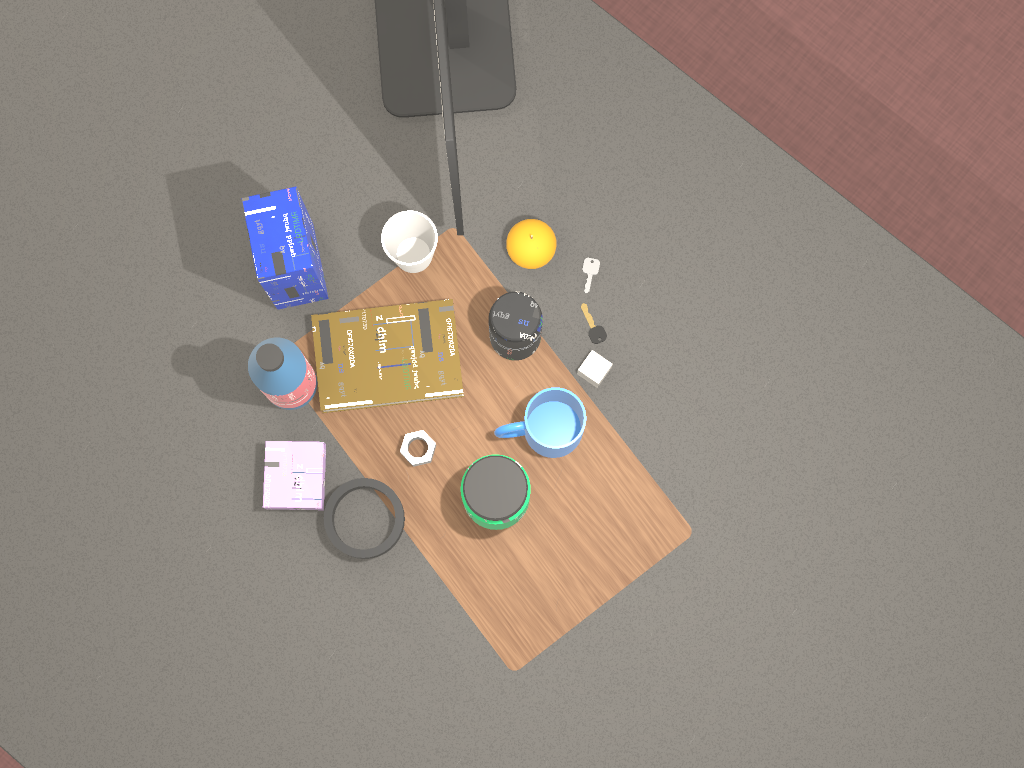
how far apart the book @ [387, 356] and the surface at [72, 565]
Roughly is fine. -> Around 0.5 metres.
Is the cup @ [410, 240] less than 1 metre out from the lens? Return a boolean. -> False
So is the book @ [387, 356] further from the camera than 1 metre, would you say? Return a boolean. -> True
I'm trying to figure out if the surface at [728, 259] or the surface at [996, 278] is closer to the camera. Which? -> The surface at [728, 259].
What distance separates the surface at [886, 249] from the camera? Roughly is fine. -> Around 2.1 metres.
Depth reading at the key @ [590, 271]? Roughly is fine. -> Around 2.1 metres.
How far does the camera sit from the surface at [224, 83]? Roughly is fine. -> Around 2.1 metres.
